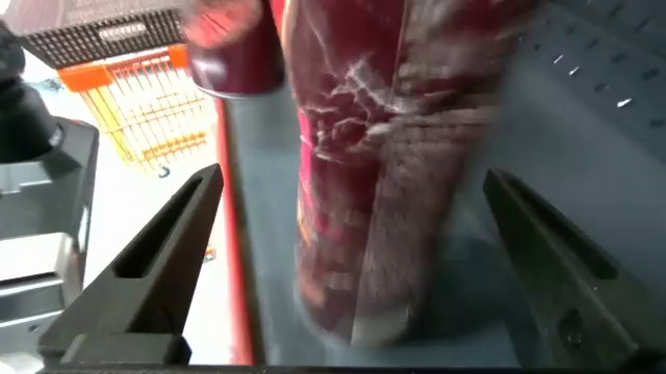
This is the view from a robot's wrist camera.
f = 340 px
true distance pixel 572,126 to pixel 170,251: 317 mm
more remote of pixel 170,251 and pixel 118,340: pixel 170,251
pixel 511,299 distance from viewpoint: 190 mm
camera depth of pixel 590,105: 280 mm
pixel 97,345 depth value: 61 mm
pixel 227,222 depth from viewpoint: 221 mm
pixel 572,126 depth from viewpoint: 280 mm
